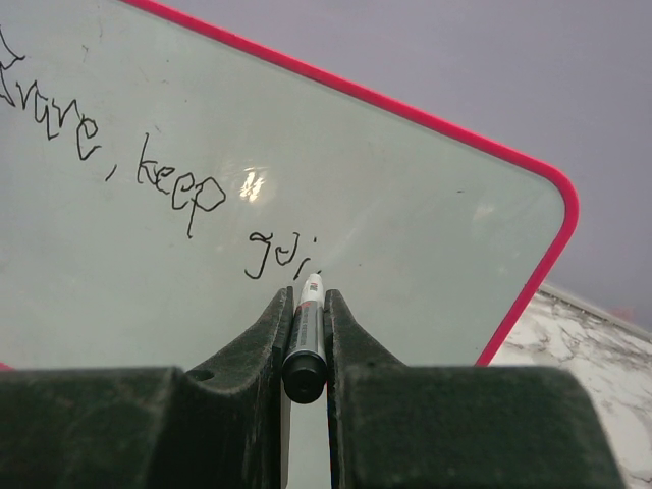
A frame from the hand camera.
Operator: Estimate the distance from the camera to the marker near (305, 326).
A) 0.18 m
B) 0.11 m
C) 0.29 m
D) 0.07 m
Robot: B) 0.11 m
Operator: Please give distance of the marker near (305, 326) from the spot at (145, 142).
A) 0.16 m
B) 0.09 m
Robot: A) 0.16 m
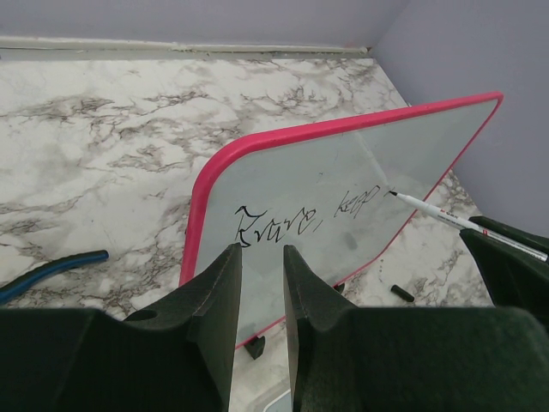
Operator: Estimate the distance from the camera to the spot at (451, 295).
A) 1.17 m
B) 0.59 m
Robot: B) 0.59 m
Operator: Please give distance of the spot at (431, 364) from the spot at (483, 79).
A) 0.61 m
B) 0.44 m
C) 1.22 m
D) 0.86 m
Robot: D) 0.86 m
